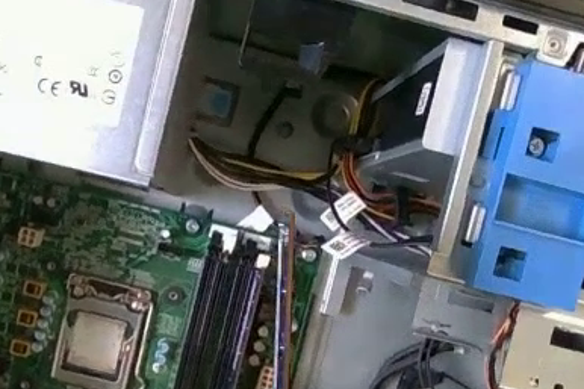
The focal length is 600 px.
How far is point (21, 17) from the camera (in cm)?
21.1
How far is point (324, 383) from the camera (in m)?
0.388
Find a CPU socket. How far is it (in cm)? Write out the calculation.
Location: (103, 332)
Edges: (61, 328), (144, 343)
Size in the image = √((144 − 61)² + (343 − 328)²) = 84 px
Actual size ≈ 5.0 cm
Depth = focal length × actual size ÷ size in the image = 600 × 5.0 ÷ 84 = 35.7 cm
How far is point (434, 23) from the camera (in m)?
0.207
